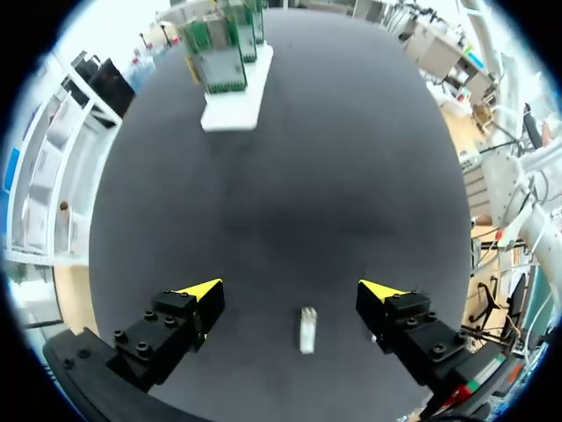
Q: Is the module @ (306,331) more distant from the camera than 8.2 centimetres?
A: yep
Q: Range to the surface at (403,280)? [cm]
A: roughly 18.4 centimetres
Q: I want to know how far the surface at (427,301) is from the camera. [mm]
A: roughly 62 millimetres
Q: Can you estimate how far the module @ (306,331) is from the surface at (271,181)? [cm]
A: roughly 17.0 centimetres
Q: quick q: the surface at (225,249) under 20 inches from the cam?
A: yep
